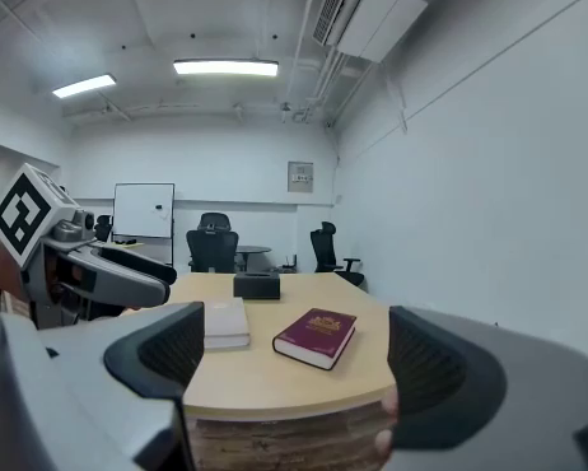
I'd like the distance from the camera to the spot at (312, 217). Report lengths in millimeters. 3305 mm.
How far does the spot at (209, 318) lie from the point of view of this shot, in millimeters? 531 mm.
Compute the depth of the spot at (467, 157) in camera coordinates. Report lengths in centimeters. 96.1 cm.
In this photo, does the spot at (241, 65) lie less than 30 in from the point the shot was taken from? No.
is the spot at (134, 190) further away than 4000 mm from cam No.
